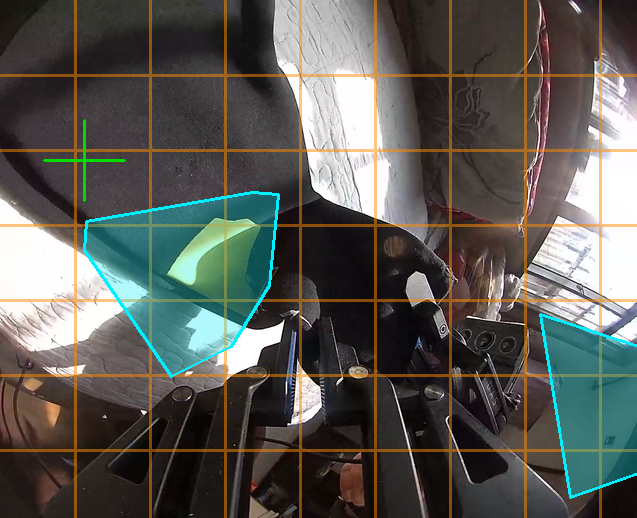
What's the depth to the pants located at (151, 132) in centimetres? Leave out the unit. 7.9
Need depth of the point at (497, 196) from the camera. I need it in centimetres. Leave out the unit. 38.1
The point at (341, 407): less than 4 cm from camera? no
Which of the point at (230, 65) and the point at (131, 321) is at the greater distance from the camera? point at (131, 321)
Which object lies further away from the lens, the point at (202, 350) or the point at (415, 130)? point at (415, 130)
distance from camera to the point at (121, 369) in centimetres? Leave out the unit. 12.4
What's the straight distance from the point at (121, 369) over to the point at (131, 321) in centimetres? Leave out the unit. 4.4
